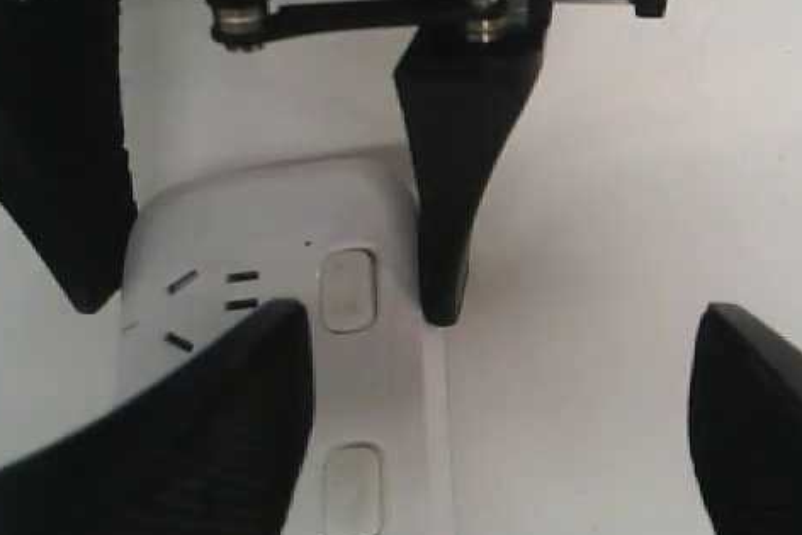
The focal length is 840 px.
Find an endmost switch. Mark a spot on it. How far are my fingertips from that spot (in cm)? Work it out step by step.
Where the fingertips would meet: pixel (500, 407), depth ≈ 12.0 cm
Endmost switch: pixel (354, 467), depth ≈ 17.7 cm
Forward = object depth - fingertip depth = 17.7 - 12.0 = 5.7 cm
Right of the fingertips ≈ -3.0 cm
Down from the fingertips ≈ 2.9 cm
Total distance = √(forward² + right² + down²) = √(5.7² + (-3.0)² + 2.9²) = 7.1 cm
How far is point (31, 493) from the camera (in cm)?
6.7
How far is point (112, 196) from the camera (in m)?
0.198
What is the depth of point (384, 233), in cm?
19.4
